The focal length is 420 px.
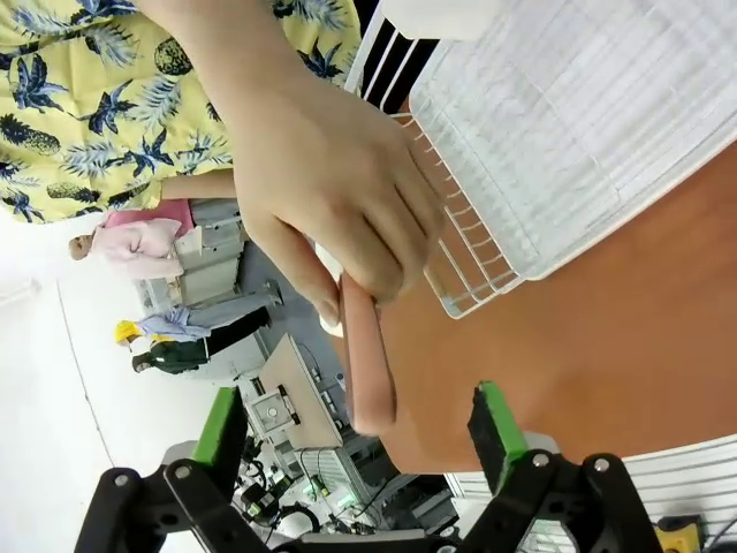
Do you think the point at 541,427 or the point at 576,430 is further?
the point at 541,427

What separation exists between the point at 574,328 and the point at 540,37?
0.345 m

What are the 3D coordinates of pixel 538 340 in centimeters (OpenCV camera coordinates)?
(22.6, 7.4, 52.4)

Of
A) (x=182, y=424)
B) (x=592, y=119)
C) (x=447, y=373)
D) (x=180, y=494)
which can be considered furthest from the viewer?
(x=182, y=424)

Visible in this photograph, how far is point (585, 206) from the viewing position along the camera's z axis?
409 millimetres

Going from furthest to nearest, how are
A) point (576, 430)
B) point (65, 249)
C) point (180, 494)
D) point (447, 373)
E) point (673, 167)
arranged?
point (65, 249) > point (447, 373) > point (576, 430) > point (673, 167) > point (180, 494)

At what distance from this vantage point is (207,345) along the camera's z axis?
4.904 metres

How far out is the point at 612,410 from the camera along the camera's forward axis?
44.0cm

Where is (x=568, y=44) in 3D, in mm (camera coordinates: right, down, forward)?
(208, -252, 350)

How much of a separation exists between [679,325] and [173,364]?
16.929 feet

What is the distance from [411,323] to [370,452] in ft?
4.793

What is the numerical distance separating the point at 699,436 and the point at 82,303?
5.879 metres

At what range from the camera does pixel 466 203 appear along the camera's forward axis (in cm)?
56.8

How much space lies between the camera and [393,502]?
196.8 centimetres

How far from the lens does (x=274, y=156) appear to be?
22.0 centimetres

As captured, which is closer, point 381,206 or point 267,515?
point 381,206

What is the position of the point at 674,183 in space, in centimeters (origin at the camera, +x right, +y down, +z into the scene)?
(28.5, -9.5, 30.8)

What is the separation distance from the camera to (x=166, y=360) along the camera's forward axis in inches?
181.68

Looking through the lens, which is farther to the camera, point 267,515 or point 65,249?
point 65,249

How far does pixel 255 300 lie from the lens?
183.25 inches

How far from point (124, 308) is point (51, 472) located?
2.397 metres

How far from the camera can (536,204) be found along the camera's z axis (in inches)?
18.39

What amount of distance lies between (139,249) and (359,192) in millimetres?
2715
